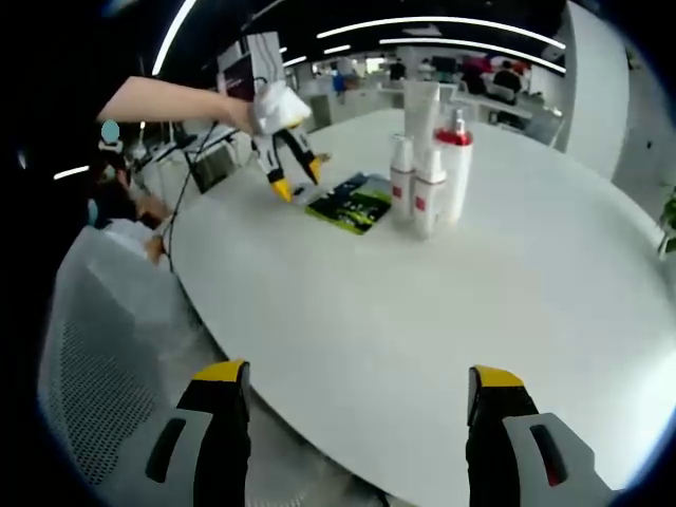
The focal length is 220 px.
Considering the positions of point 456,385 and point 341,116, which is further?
point 341,116

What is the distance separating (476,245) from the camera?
25.2 centimetres

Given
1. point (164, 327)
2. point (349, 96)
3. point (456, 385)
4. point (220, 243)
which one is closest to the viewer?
point (456, 385)

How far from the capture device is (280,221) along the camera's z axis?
1.103 feet

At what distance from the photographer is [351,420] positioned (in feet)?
0.477

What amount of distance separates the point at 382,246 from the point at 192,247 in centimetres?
33.4

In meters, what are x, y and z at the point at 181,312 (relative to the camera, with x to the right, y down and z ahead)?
(-0.253, 0.072, 0.255)

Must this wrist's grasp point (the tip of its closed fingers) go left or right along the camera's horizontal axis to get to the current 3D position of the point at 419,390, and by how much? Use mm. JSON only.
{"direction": "right", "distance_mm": 44}

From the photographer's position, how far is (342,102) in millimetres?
2366

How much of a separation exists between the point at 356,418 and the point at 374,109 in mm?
2930

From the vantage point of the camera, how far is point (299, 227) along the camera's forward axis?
31.7cm

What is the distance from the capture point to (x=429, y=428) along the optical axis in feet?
0.432

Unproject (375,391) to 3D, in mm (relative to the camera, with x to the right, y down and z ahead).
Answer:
(20, 104, 160)

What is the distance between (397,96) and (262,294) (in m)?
2.833

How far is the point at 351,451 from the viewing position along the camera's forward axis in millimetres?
127

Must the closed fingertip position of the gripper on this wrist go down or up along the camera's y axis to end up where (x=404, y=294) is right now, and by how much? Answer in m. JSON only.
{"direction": "up", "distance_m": 0.024}

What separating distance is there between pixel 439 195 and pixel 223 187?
1.739ft

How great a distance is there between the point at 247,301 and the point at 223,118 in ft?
0.960

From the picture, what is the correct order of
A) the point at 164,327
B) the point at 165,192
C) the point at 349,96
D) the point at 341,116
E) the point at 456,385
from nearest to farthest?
the point at 456,385 → the point at 164,327 → the point at 165,192 → the point at 349,96 → the point at 341,116

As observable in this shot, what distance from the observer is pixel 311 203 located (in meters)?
0.353

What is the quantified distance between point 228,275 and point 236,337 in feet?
0.329

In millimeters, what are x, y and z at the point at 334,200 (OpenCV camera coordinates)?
(-28, -102, 349)

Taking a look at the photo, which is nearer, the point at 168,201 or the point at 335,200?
the point at 335,200

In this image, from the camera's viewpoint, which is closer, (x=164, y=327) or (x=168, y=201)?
(x=164, y=327)

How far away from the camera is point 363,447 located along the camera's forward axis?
0.129 meters

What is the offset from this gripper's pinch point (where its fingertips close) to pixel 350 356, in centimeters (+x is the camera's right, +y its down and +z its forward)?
(-1.2, 2.6, 5.7)

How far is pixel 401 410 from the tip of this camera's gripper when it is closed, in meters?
0.070
